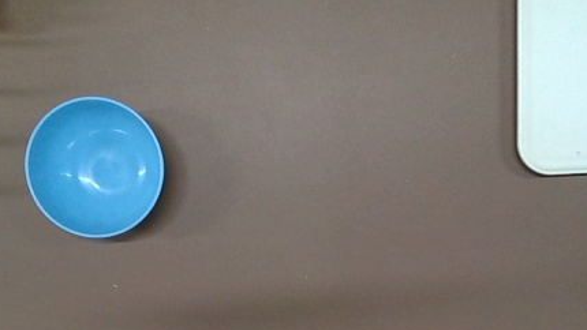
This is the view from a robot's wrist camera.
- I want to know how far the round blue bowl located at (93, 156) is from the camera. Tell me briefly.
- The range from the camera to the round blue bowl located at (93, 156) is 539 millimetres.
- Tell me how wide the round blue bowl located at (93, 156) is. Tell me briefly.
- The round blue bowl located at (93, 156) measures 130 millimetres across.
